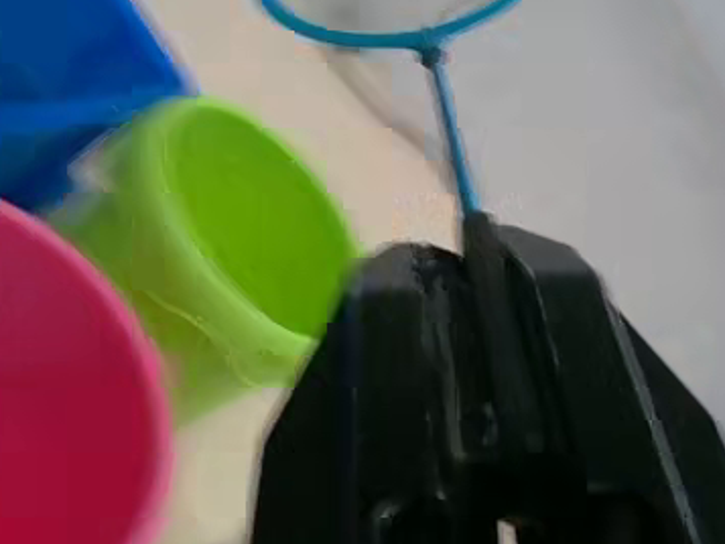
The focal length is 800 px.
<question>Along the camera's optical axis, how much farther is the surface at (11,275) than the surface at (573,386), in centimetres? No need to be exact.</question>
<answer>17</answer>
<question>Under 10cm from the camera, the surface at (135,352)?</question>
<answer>nope</answer>
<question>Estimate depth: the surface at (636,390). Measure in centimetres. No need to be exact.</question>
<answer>6</answer>
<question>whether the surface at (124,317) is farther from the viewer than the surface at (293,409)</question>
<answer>yep</answer>
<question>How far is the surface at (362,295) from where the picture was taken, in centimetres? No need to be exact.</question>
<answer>7</answer>
